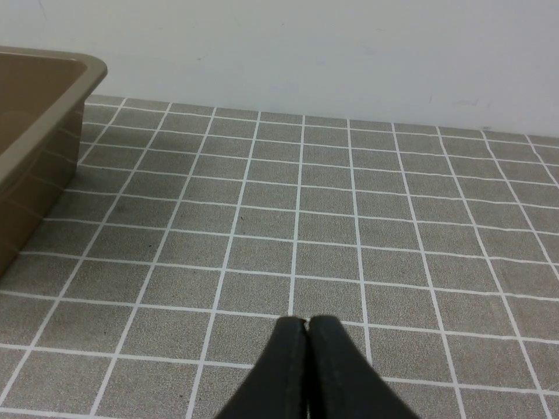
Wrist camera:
How far is the box seen at x=24, y=145 from me, looking through this camera? I need it in centimetres. Answer: 31.8 centimeters
What's the length of the vector from the box seen at x=24, y=145 to the spot at pixel x=190, y=342? I need it in centimetres. Answer: 15.2 centimeters
please estimate depth for the spot at pixel x=89, y=315
I need it in centimetres. Answer: 32.3 centimeters
I want the one farther from the camera, the spot at pixel x=448, y=288 or the spot at pixel x=112, y=68. Answer: the spot at pixel x=112, y=68
Tell me the distance from the viewpoint to the spot at pixel x=190, y=342. I need it in centimetres. Answer: 31.0 centimeters
